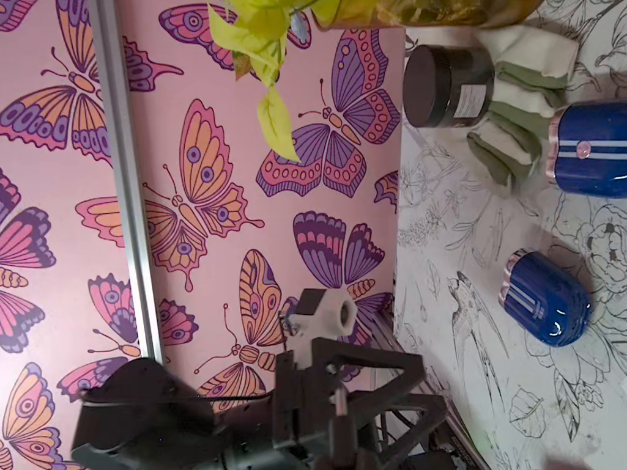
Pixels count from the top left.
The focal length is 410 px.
[INFO] the black jar at x=449, y=73 width (inches): 3.2
